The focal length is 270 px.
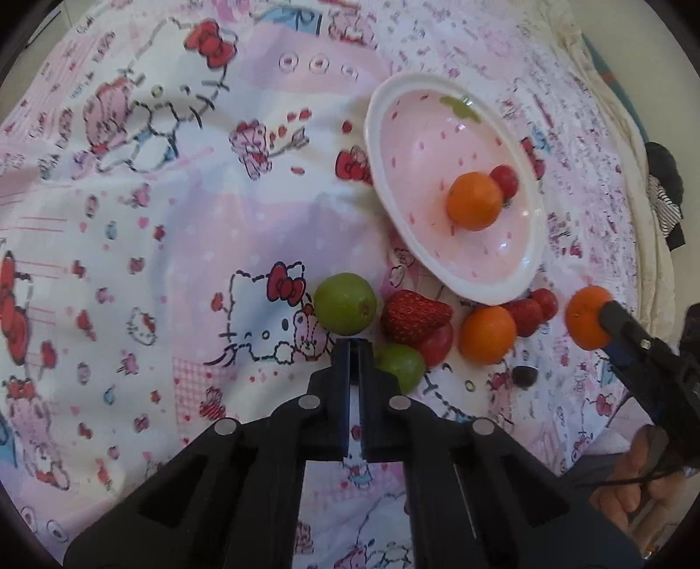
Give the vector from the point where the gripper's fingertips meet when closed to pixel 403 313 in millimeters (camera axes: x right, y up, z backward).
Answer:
(28, 17, -14)

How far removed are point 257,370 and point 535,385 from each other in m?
0.242

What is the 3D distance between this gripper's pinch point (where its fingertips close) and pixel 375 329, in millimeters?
26

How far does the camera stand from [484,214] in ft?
0.546

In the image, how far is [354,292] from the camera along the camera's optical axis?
0.129 meters

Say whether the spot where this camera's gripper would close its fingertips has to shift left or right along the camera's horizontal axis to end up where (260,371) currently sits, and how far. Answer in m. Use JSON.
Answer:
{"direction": "left", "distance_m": 0.046}

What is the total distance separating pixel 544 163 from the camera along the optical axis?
238 millimetres

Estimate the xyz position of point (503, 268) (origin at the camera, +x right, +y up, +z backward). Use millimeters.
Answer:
(129, 11, -204)

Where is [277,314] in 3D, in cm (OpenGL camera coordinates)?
(-3.8, -1.7, -13.2)

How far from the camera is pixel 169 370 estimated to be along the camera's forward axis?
0.347 ft

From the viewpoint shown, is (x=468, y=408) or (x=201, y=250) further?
(x=468, y=408)

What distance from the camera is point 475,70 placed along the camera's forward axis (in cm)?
22.4

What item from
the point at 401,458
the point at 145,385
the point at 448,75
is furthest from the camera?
the point at 448,75

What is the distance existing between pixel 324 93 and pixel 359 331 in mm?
154

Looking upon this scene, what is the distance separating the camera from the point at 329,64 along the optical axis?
14.7 cm

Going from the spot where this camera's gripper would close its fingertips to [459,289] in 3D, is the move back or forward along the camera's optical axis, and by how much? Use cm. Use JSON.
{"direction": "forward", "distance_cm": 2.8}

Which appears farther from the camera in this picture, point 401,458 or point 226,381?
point 226,381

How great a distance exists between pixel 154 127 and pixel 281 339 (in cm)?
14.8

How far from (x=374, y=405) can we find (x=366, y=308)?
0.189ft

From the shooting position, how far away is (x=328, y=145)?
0.151m

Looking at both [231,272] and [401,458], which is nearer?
[401,458]

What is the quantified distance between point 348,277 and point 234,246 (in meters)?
0.057

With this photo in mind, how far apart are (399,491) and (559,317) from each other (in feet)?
0.785

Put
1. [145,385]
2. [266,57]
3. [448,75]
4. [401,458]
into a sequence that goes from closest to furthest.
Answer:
[401,458], [145,385], [266,57], [448,75]

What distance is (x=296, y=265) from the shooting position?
0.133 meters

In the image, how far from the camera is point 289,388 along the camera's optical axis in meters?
0.131

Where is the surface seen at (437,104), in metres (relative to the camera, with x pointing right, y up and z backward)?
(0.075, 0.155, -0.192)
